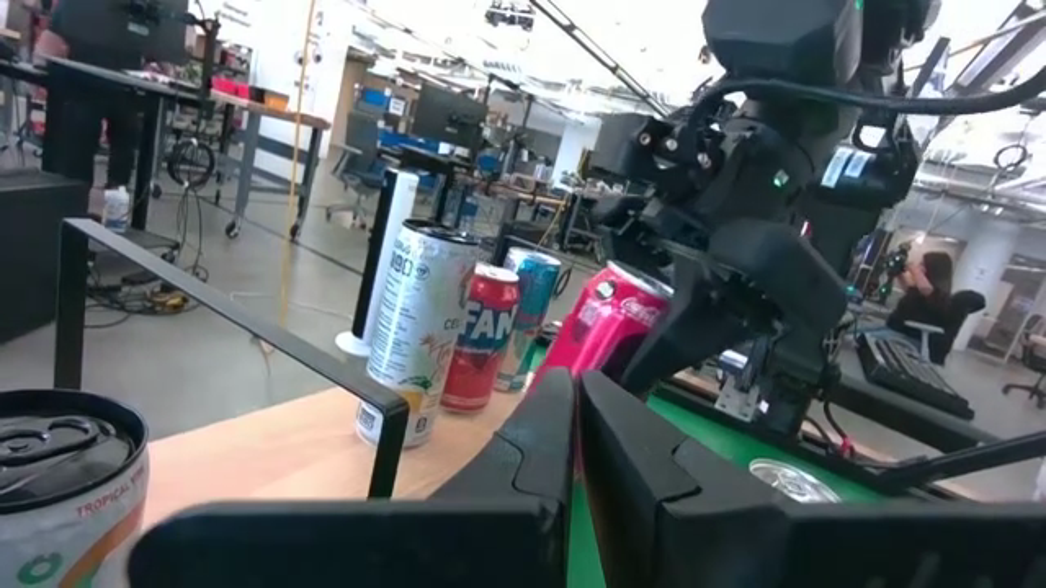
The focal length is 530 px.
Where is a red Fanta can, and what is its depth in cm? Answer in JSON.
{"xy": [623, 302], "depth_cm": 27.9}
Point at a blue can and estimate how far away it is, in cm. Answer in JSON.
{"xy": [535, 280], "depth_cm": 50.2}
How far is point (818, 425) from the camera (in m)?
0.74
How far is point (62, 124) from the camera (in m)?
2.31
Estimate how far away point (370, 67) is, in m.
4.86
